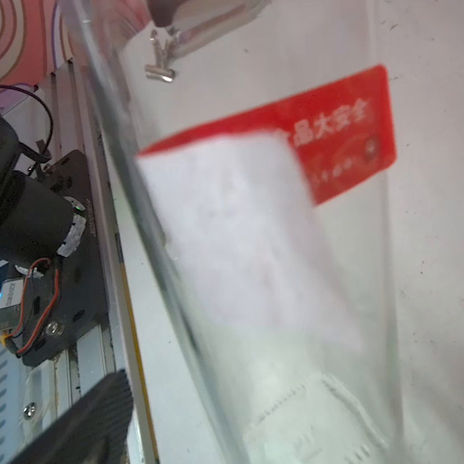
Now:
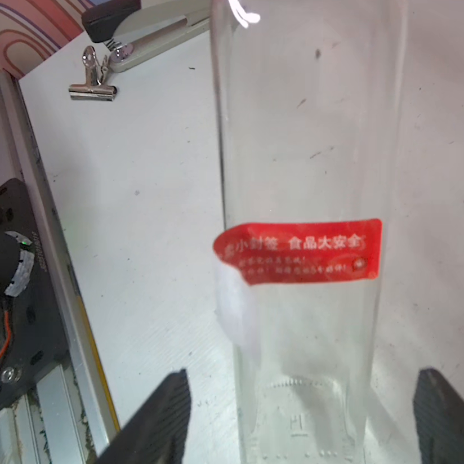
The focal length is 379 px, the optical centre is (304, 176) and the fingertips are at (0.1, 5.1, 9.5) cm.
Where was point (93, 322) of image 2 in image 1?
[131, 288]
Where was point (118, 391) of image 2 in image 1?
[148, 356]
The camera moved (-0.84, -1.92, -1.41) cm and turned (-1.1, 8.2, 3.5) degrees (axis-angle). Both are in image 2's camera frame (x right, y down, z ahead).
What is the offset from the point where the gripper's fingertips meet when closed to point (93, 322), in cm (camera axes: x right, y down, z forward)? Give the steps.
Match in image 1: (131, 288)
Lens distortion: small
With the camera's turn undone = (131, 288) rotated by (1.1, -8.2, -3.5) degrees = (70, 302)
Parallax in x = 70 - 93 = -23 px
Pixels from centre = 70 - 304 = -234 px
Depth = (focal length * move right - pixels from centre * move ahead) / parallax = (379 * (-0.84) - (-234) * (-1.41)) / (-23) = (-318.36 - 329.94) / (-23) = -648.3 / (-23) = 28.2 cm
Right of the camera: about -15.7 cm
Down from the camera: about 10.1 cm
Offset = (right, down, depth) - fingertips = (-15.7, 10.1, 28.2) - (0.1, 5.1, 9.5) = (-15.8, 5.0, 18.7) cm
Between the fingers? no
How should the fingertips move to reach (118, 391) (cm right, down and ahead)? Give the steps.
Match in image 1: (148, 356)
Lens distortion: small
With the camera's turn undone = (148, 356) rotated by (1.1, -8.2, -3.5) degrees = (94, 371)
Parallax in x = 94 - 118 = -24 px
Pixels from centre = 94 - 304 = -210 px
Depth = (focal length * move right - pixels from centre * move ahead) / parallax = (379 * (-0.84) - (-210) * (-1.41)) / (-24) = (-318.36 - 296.1) / (-24) = -614.46 / (-24) = 25.6 cm
Right of the camera: about -12.5 cm
Down from the camera: about 13.5 cm
Offset = (right, down, depth) - fingertips = (-12.5, 13.5, 25.6) - (0.1, 5.1, 9.5) = (-12.6, 8.4, 16.1) cm
Between the fingers? no
